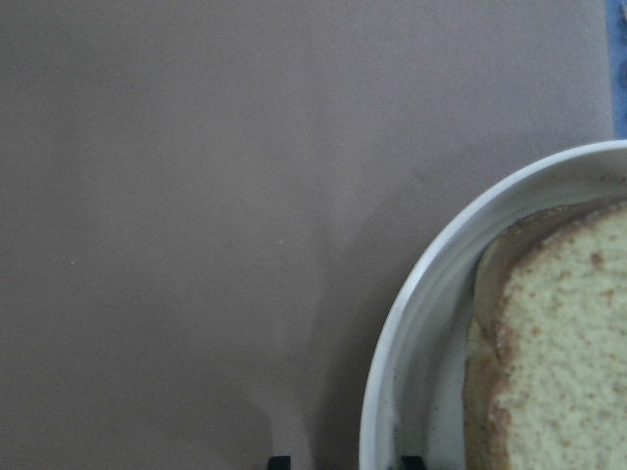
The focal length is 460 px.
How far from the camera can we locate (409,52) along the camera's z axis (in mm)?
174

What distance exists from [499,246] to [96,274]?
0.14 metres

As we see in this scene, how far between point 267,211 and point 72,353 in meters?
0.08

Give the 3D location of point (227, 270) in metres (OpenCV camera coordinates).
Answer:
(-0.031, 0.012, 0.162)

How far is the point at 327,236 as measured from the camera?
0.17 metres

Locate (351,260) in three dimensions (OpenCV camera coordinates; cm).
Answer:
(1.4, 0.9, 16.7)

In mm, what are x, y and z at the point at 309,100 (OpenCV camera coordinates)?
(-2, -51, 168)

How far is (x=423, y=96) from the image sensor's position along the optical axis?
0.17m

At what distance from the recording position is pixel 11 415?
151 millimetres

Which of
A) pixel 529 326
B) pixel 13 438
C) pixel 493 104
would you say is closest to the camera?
pixel 529 326

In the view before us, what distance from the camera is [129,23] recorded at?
0.16 m

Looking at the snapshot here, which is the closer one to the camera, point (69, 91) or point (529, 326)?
point (529, 326)

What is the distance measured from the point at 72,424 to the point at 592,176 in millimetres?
199

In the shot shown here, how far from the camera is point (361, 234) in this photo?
0.17m

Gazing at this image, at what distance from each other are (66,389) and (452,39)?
0.19 metres

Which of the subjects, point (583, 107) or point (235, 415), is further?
point (583, 107)

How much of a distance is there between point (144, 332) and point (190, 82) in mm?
90

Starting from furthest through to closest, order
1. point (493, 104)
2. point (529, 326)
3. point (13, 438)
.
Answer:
point (493, 104) → point (13, 438) → point (529, 326)

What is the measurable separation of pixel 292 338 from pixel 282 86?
0.09 metres

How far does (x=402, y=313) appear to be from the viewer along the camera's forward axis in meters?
0.14

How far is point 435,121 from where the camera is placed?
174 mm

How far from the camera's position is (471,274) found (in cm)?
16.2
